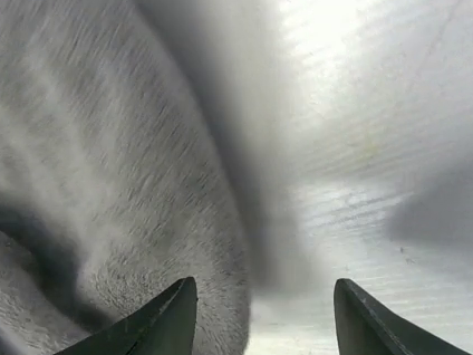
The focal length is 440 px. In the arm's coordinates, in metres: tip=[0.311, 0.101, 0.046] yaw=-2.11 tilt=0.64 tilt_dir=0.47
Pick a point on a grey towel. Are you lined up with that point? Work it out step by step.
Grey towel: pixel (87, 195)
Spot straight below the gripper: (316, 238)
Gap right in the picture ≈ -0.106 m
Gap up in the picture ≈ 0.002 m
Picture right, in the arm's axes = (cos(yaw), sin(yaw)) = (cos(-2.11), sin(-2.11)) = (-0.513, -0.858)
Picture up, in the arm's axes = (-sin(yaw), cos(yaw)) = (0.858, -0.513)
Move = gap right × picture right + gap up × picture up = -0.106 × (-0.513, -0.858) + 0.002 × (0.858, -0.513) = (0.056, 0.090) m
Target = tip + move = (0.311, 0.101) + (0.056, 0.090) = (0.367, 0.191) m
Distance to move = √(0.056² + 0.090²) = 0.106 m
Lined up (within 0.02 m)? 0.106 ≥ 0.02, so no
